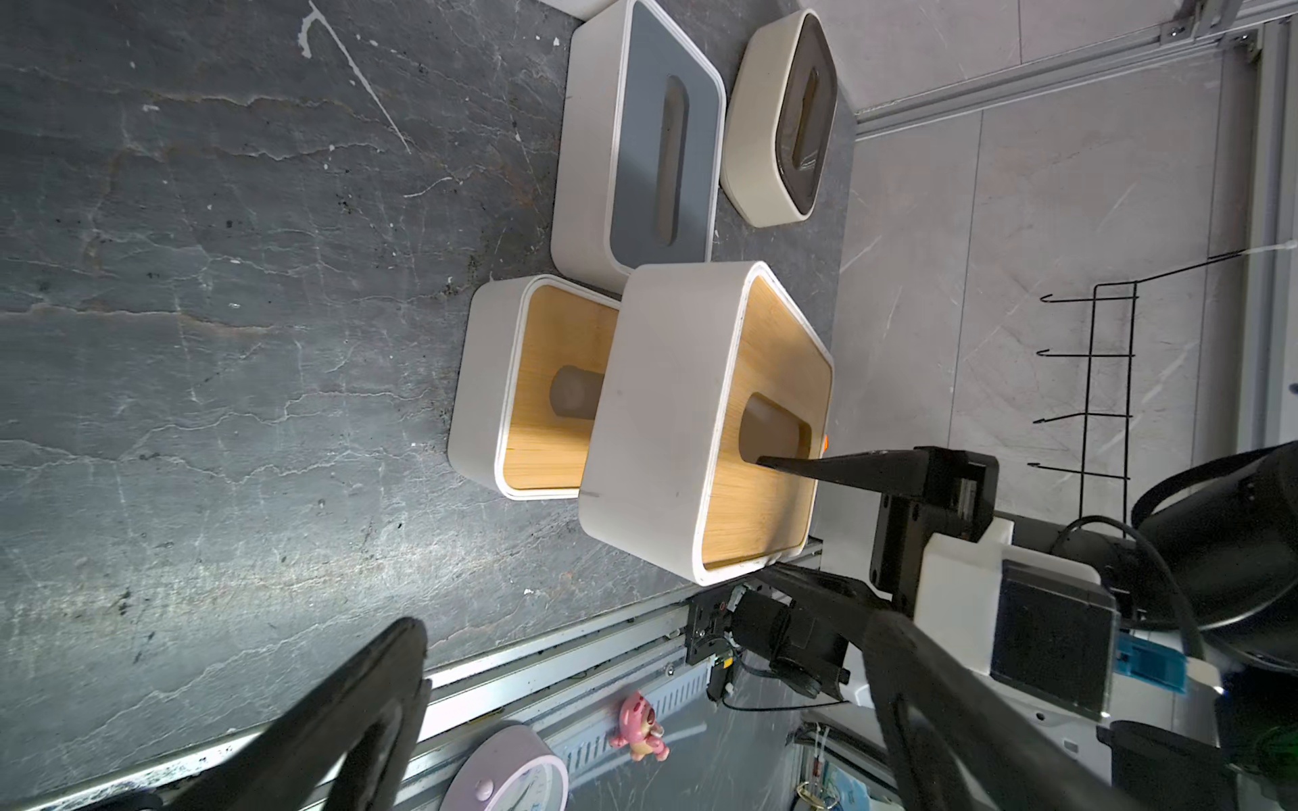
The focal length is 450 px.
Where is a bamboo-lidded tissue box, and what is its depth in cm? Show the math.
Position in the image: (718, 378)
Opposite edges: (680, 575), (744, 262)
Size in pixels = sqrt((744 - 680)^2 + (575 - 262)^2) = 319 px
Physical size ≈ 11.1 cm
Distance = focal length * physical size / size in pixels = 450 * 11.1 / 319 = 15.7 cm
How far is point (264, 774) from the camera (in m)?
0.06
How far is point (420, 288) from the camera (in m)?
0.27
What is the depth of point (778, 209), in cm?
48.5
